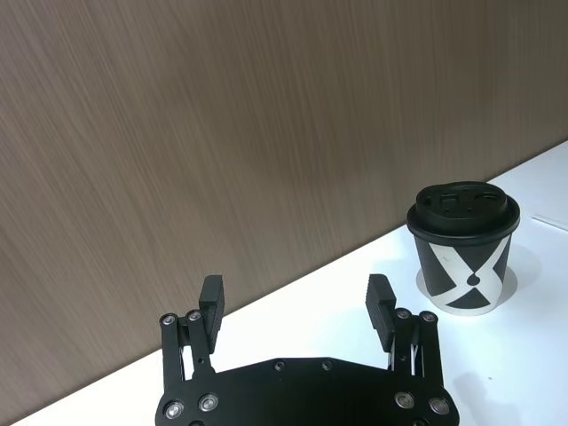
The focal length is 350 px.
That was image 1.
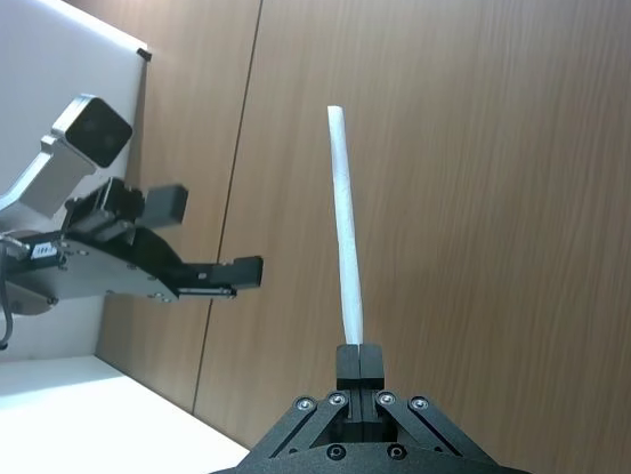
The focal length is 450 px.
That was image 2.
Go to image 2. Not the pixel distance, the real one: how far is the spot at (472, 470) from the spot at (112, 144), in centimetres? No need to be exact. ~34 cm
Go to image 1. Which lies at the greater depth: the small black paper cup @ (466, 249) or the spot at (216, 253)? The spot at (216, 253)
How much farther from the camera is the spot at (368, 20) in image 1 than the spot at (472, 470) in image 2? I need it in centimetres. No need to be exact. 29 cm
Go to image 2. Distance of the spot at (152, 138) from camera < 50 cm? No
